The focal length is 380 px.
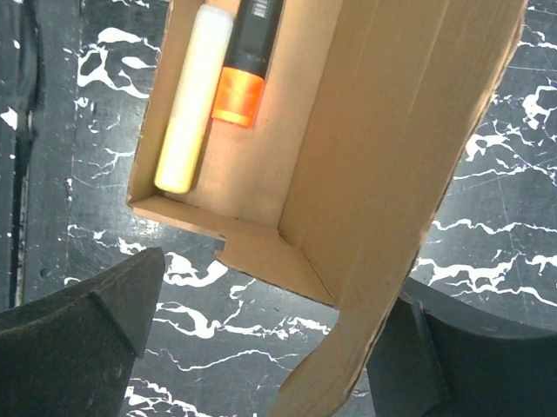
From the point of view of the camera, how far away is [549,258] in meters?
0.295

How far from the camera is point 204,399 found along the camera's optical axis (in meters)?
0.286

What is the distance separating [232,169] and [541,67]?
0.232 meters

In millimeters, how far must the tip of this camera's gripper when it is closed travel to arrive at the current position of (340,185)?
50

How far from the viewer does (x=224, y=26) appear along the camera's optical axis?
235mm

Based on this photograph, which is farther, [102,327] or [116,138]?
[116,138]

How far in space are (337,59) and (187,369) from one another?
9.49 inches

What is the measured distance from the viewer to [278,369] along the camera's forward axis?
11.33 inches

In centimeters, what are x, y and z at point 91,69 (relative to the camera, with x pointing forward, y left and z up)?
(24.3, 12.2, 9.1)

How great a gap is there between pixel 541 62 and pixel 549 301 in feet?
0.603

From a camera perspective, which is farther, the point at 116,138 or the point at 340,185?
the point at 116,138

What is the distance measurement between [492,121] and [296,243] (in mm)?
175

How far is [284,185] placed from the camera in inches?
10.42

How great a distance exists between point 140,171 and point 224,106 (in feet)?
0.215

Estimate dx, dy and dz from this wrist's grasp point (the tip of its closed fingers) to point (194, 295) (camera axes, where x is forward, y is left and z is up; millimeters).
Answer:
(124, 51, -44)

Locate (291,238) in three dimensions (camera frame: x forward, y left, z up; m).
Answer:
(0.233, -0.008, -0.018)

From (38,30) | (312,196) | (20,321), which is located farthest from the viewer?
(38,30)

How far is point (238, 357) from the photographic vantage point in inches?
11.16

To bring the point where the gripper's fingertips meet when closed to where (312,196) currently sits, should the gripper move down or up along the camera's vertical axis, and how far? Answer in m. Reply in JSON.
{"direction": "up", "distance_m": 0.025}

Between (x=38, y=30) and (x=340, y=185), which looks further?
(x=38, y=30)

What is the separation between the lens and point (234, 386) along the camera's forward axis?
287 mm

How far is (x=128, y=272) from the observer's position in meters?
0.112

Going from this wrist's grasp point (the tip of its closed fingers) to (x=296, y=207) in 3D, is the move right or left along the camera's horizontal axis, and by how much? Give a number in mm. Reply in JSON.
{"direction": "right", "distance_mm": 21}

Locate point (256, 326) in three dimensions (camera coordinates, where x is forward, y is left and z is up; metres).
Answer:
(0.281, 0.017, -0.088)

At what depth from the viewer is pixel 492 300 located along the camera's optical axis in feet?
0.970

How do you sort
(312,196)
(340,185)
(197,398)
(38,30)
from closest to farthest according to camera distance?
1. (340,185)
2. (312,196)
3. (38,30)
4. (197,398)

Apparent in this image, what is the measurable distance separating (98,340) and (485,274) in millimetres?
286
